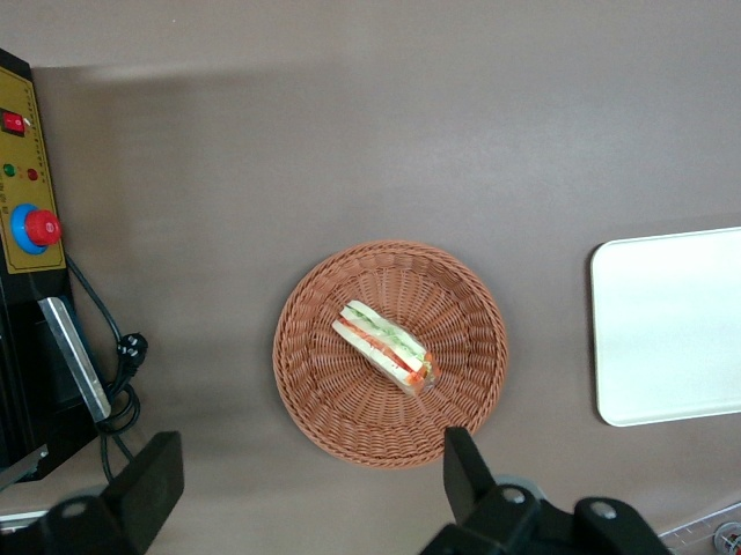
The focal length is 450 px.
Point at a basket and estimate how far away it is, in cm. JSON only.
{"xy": [337, 405], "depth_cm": 60.7}
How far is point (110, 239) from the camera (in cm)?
58.7
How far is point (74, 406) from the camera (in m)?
0.561
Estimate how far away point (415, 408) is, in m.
0.610
